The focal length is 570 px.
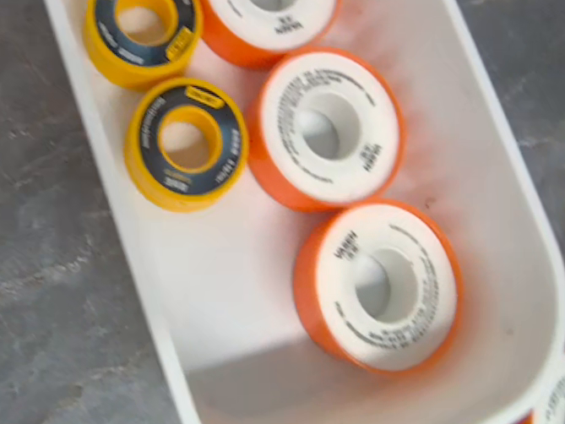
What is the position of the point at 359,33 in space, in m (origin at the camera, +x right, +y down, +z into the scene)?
(0.035, -0.084, 0.292)

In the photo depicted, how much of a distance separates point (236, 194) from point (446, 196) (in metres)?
0.10

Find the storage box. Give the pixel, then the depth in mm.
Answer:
[272,407], 264 mm

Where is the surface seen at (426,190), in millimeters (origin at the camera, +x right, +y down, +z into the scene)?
(65, -11, 293)

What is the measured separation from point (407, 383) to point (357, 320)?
1.29 inches

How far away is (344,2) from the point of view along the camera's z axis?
0.29 metres

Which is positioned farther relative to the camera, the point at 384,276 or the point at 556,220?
the point at 556,220

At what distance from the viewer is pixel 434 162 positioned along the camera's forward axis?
286 mm

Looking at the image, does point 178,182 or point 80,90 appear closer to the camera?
point 80,90

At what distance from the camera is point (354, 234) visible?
0.27m

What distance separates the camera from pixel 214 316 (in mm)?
259

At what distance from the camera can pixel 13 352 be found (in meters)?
0.23

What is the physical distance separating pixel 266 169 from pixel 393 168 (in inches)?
2.33

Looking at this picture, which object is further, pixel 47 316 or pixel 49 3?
pixel 47 316

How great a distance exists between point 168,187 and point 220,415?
0.315 feet

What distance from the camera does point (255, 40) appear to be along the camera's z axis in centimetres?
26.1

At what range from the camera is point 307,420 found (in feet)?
0.86

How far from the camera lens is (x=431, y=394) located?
257 millimetres
